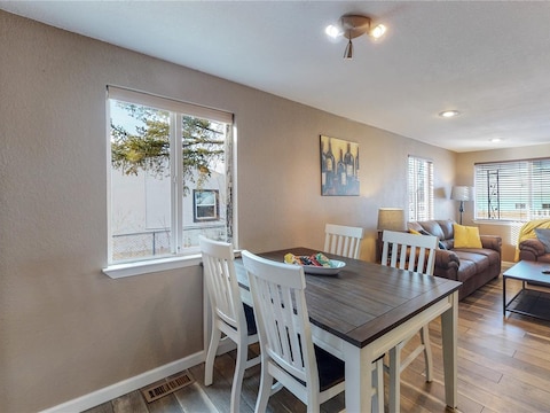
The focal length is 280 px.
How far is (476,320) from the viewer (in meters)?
2.61

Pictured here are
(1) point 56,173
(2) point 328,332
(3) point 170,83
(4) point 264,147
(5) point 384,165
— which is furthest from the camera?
(5) point 384,165

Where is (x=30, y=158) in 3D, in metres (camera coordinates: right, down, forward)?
(-1.32, -0.26, 1.74)

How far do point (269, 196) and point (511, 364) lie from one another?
2335 millimetres

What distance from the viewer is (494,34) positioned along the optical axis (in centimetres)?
148

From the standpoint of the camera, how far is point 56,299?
181 cm

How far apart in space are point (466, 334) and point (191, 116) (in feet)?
9.97

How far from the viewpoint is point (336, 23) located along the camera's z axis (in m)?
1.49

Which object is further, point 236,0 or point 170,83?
point 170,83

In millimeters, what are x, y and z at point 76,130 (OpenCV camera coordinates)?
(-1168, -459, 1862)

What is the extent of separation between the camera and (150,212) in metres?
2.18

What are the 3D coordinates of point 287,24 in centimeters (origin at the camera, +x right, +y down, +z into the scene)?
(8, -100, 155)

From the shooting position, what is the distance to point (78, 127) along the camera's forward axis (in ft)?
6.13

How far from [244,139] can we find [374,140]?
6.62 feet

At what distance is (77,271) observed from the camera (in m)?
1.86

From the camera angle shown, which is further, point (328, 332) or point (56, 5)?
point (56, 5)

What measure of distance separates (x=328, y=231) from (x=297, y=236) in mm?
343

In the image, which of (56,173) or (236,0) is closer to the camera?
(236,0)

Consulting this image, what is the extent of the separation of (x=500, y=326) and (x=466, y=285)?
686mm

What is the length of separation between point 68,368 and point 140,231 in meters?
0.88

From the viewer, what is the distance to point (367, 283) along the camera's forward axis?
1.61 metres

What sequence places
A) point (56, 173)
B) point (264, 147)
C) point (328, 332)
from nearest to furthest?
point (328, 332), point (56, 173), point (264, 147)

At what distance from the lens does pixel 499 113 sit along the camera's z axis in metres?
2.81
